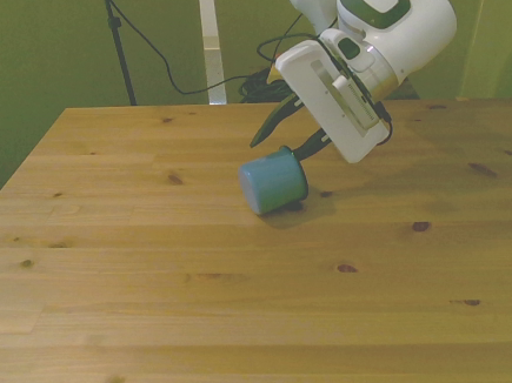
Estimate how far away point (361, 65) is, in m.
0.643
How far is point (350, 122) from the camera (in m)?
0.686
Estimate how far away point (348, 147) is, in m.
0.696
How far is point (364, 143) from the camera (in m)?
0.700
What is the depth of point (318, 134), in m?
0.695
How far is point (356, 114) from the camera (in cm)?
68.7
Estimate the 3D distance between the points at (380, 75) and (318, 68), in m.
0.087
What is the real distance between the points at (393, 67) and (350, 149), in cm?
13.7
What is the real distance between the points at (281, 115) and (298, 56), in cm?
8.8
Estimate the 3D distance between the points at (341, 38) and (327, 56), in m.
0.032
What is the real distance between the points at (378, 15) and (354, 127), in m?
0.162
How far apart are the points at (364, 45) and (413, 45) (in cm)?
6.7
